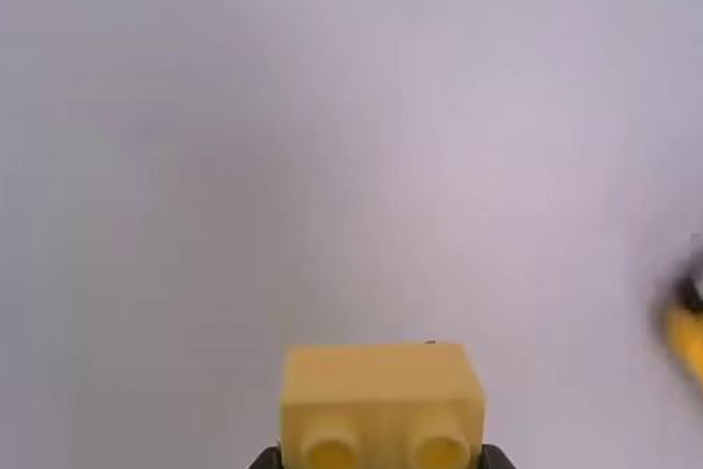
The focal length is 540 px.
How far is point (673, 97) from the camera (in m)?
0.15
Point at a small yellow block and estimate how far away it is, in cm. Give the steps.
Location: (380, 419)
Endpoints: (283, 462), (477, 456)
Size in the image = sqrt((477 - 283)**2 + (462 - 456)**2) = 194 px
Real size ~ 2.9 cm
Distance from the camera = focal length * real size / size in the image = 540 * 2.9 / 194 = 8.1 cm
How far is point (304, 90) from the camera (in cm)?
15.1
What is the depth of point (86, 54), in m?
0.15
